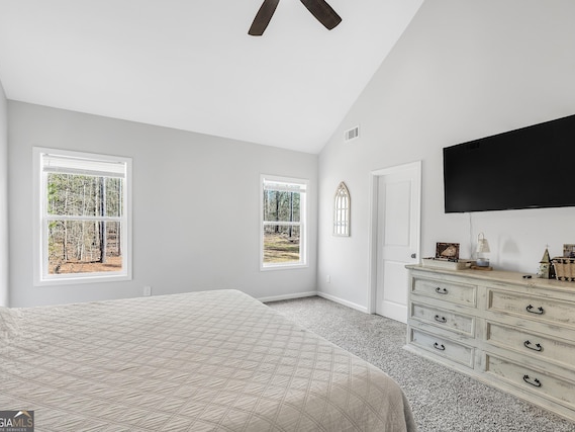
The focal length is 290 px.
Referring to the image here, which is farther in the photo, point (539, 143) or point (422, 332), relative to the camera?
point (422, 332)

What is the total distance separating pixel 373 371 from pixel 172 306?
59.2 inches

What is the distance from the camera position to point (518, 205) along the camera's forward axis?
2.39 meters

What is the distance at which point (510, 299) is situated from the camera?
7.08 ft

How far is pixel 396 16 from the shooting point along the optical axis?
11.0ft

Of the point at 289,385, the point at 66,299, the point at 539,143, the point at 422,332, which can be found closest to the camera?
the point at 289,385

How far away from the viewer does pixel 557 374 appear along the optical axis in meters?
1.90

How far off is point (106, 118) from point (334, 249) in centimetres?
367

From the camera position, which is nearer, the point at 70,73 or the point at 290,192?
the point at 70,73

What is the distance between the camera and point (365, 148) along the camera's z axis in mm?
4134

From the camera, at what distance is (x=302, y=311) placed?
4.18m

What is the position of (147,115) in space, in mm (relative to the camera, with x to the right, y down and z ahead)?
(-1813, -1295, 3762)

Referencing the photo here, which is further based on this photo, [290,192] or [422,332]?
[290,192]

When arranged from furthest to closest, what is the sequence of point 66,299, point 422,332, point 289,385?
point 66,299 → point 422,332 → point 289,385

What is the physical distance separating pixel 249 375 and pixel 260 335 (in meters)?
0.42

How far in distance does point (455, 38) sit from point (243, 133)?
9.43 ft

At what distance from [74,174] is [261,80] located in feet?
8.43

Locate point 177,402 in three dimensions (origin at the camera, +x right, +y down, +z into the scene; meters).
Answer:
(-0.36, 0.61, 0.95)

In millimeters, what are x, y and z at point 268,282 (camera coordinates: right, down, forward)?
(-308, 1085, 4695)

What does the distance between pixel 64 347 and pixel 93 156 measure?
9.41 feet

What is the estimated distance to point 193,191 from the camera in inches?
163

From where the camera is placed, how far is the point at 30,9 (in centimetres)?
255

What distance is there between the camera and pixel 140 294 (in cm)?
380
